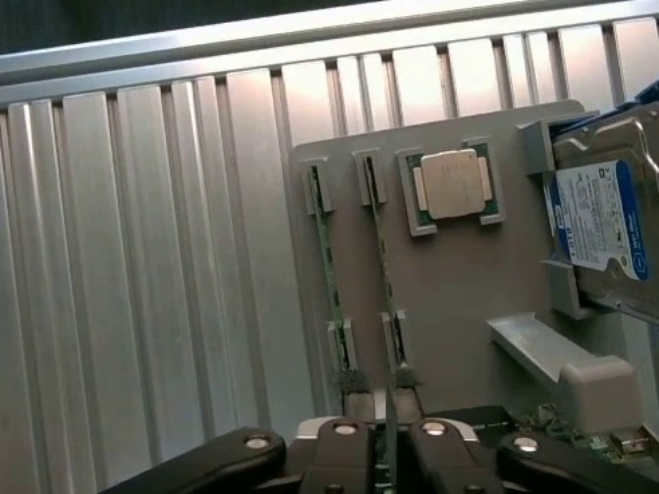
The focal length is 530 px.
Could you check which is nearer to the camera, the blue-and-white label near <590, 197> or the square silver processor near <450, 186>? The blue-and-white label.
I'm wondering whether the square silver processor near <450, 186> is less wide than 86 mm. Yes.
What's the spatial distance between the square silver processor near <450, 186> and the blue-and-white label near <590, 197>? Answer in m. Around 0.089 m.
